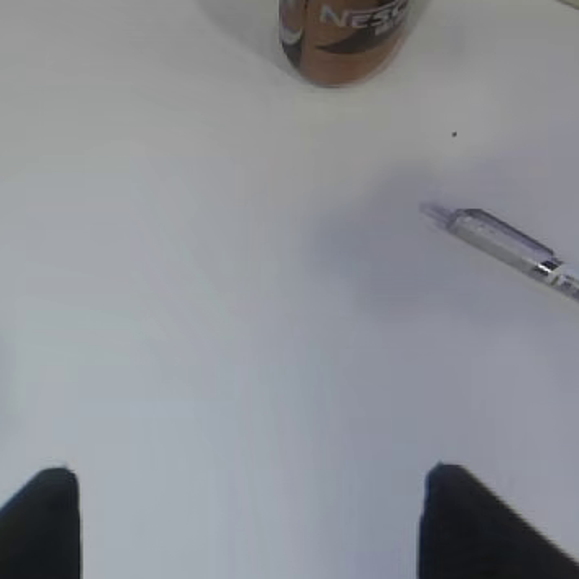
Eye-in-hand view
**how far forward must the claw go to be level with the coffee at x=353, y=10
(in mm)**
241

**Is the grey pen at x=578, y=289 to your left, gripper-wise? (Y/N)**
N

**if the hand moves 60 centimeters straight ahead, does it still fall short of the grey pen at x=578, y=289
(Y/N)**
N

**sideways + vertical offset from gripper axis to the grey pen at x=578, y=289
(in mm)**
right 149, down 47

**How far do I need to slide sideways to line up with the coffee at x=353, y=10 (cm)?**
right 4.2

